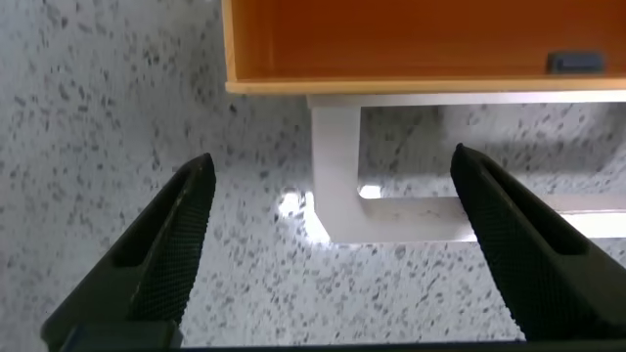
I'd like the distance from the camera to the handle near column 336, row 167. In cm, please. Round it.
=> 11 cm
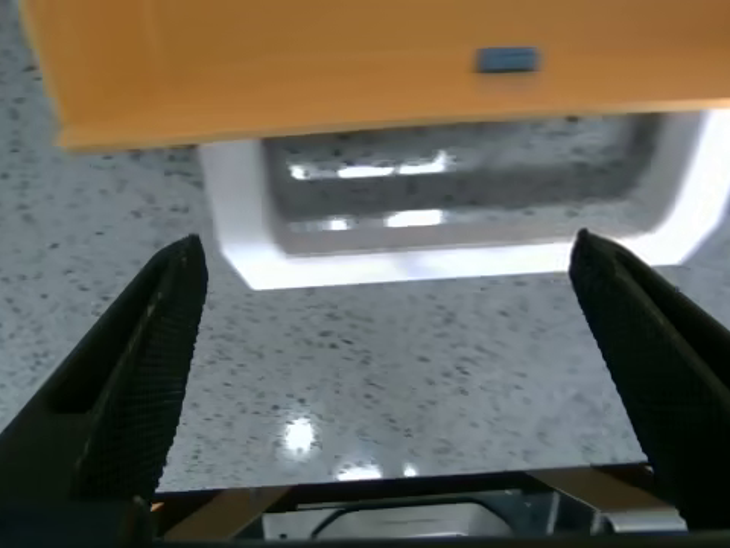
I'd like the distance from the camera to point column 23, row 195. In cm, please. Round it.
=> 16 cm
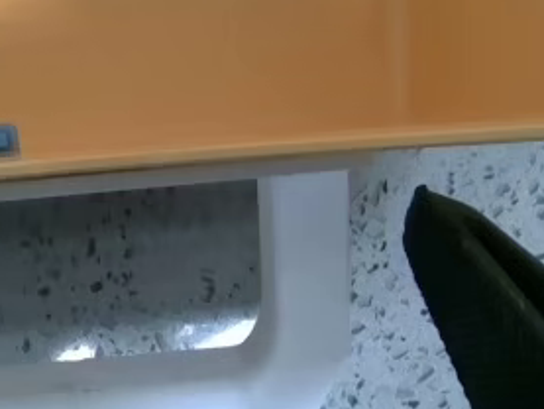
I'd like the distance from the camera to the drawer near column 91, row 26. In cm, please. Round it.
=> 14 cm
